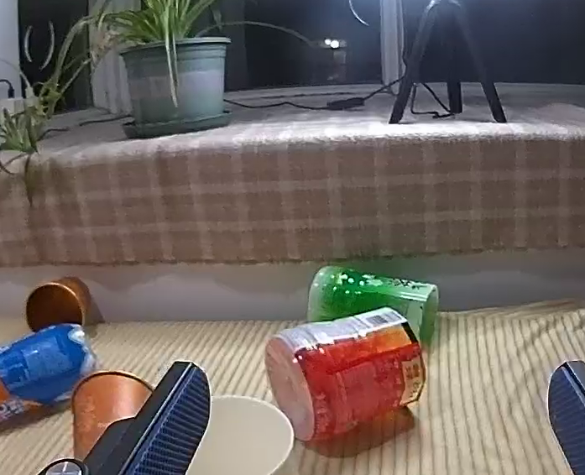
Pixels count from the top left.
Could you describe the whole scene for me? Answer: On a striped cloth there are a red container, a green one, a blue item, a pale round cup or bowl and a couple of brownish-orange cups, with dark gripper fingers reaching in from the bottom. Behind them is a ledge covered with a checked cloth, holding a potted plant and the legs of a black tripod. The windows beyond look dark, as if it is night outside.
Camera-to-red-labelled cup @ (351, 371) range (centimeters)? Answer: Roughly 33.1 centimeters
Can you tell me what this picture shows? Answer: It shows cups and containers, several of them lying on their sides, on a striped cloth in front of a window ledge with a potted plant, with dark gripper fingers at the bottom of the view.
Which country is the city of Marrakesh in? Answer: Marrakesh is in Morocco.
